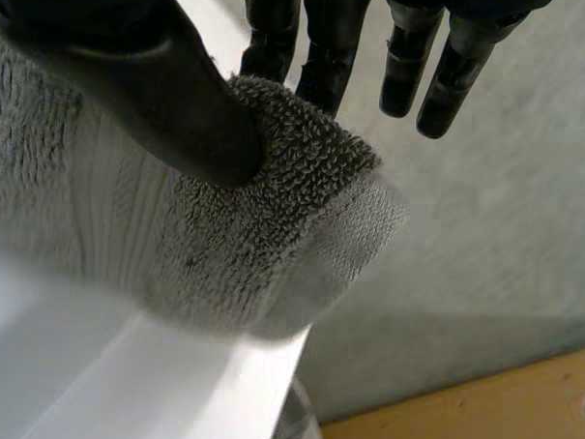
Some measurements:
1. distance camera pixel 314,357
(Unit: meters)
approximately 1.016 m
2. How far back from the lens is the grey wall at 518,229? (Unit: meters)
approximately 0.707 m
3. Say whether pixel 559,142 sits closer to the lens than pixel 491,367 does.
yep
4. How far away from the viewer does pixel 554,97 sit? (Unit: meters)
approximately 0.585 m
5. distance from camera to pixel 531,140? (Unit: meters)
approximately 0.625 m
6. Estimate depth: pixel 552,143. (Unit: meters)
approximately 0.618 m
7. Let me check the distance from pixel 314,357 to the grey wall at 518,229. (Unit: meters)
approximately 0.587 m
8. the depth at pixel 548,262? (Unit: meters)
approximately 0.723 m
